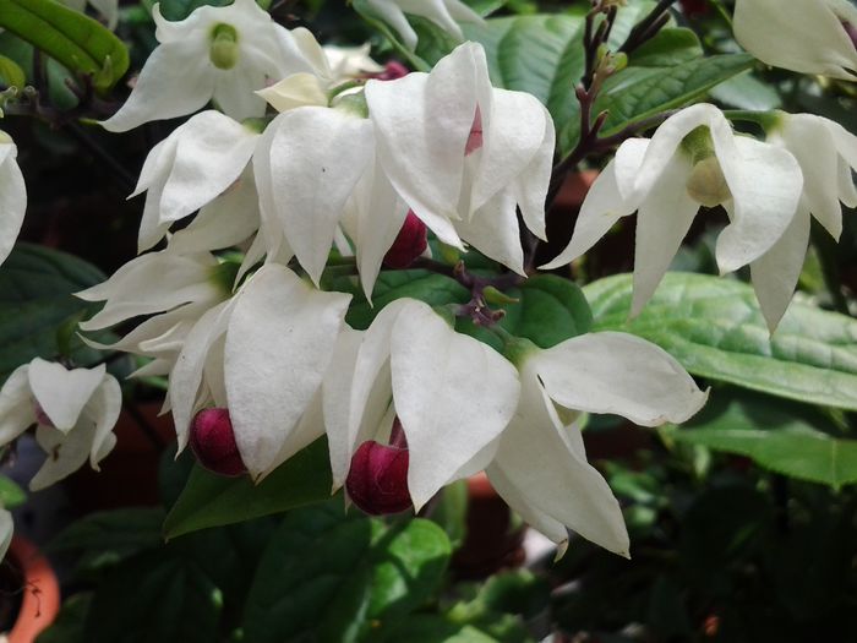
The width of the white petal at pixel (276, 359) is 1 centimeter.
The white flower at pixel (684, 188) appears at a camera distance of 17 centimeters.
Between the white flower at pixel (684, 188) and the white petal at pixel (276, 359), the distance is 5 centimeters.
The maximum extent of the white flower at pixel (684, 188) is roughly 3 centimeters.
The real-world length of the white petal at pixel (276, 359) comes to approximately 2 centimeters.
